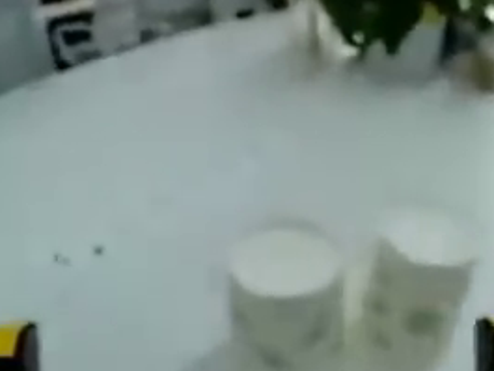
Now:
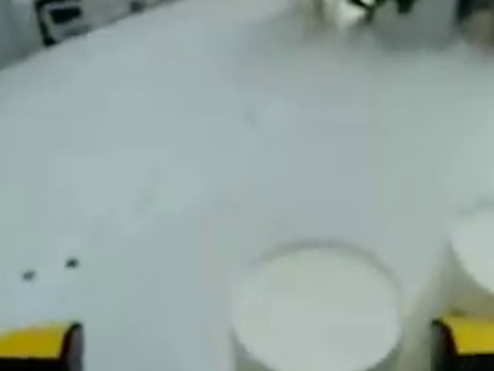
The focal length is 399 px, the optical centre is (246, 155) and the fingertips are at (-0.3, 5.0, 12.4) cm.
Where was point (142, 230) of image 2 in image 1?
[144, 234]
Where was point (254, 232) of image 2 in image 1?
[245, 236]
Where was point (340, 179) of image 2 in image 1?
[322, 196]
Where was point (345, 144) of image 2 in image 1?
[328, 168]
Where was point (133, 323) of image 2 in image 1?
[130, 307]
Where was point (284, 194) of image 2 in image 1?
[273, 207]
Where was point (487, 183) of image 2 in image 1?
[462, 206]
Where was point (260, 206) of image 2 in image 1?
[251, 215]
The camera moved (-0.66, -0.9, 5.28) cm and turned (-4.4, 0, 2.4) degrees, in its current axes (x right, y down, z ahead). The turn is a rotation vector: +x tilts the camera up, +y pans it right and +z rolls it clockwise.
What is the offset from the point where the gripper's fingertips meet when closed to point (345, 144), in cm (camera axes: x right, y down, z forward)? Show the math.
Same point in image 1: (328, 168)
Lens distortion: too large to triangulate
Estimated depth: about 32.6 cm
Right of the camera: about 8.3 cm
Down from the camera: about -1.0 cm
From the fingertips = (right, down, depth) - fingertips = (8.3, -1.0, 32.6) - (-0.3, 5.0, 12.4) = (8.6, -6.0, 20.2) cm
Between the fingers? no
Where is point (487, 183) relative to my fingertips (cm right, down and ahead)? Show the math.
Same point in image 1: (462, 206)
Lens distortion: too large to triangulate
Estimated depth: about 26.4 cm
Right of the camera: about 18.4 cm
Down from the camera: about 2.1 cm
From the fingertips = (right, down, depth) - fingertips = (18.4, 2.1, 26.4) - (-0.3, 5.0, 12.4) = (18.7, -2.9, 14.0) cm
Between the fingers? no
